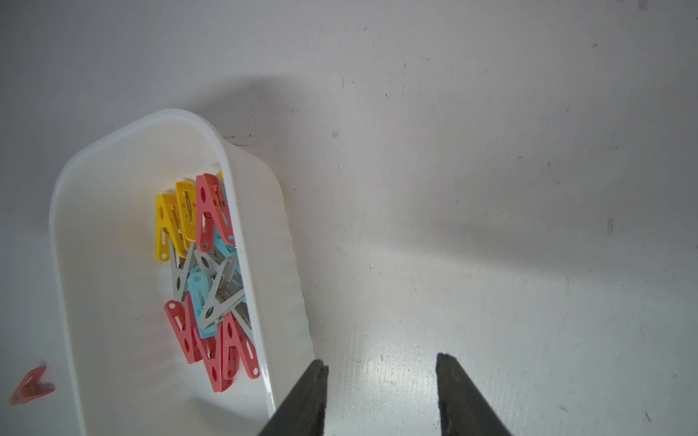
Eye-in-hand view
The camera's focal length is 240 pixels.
**Distance from the end of the fingers to the yellow clothespin located at (185,189), please.
A: 7.8 in B: 4.1 in C: 14.6 in D: 2.2 in**
A

**Which way should you move, and how far in each direction, so you point directly at the white storage box located at (139,389)?
A: 6.7 in to the right; 4.1 in up B: 6.7 in to the left; 4.1 in up C: 6.7 in to the left; 4.1 in down D: 6.7 in to the right; 4.1 in down**
C

**Report fingertip-to-light blue clothespin located at (200,283) range.
A: 10.5 in B: 6.2 in C: 17.8 in**
B

**Is the red clothespin located at (212,205) located on the left relative to the gripper in this image?
A: Yes B: No**
A

**With 0.8 in more along my pointing direction, would I still be short of the white storage box located at (139,389)?
A: Yes B: No**
A

**How far ahead of the fingertips, along the approach axis, is the red clothespin located at (212,205)?
A: 2.7 in B: 4.2 in**
B

